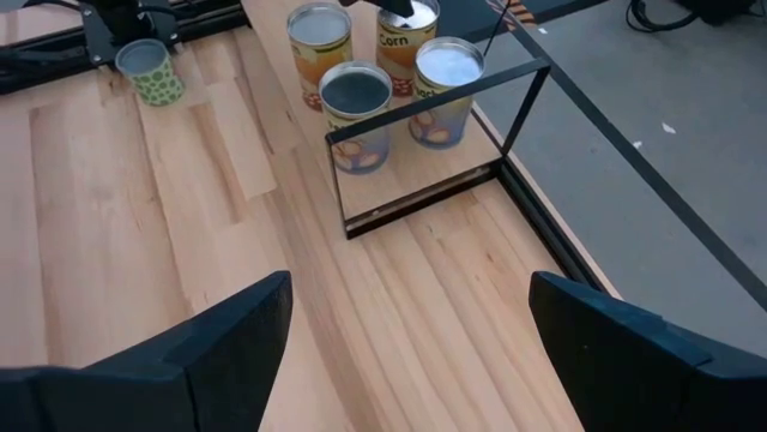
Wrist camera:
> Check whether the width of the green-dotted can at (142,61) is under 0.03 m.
no
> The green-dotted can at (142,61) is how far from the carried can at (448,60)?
approx. 0.398 m
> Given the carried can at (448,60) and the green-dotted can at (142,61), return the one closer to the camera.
the carried can
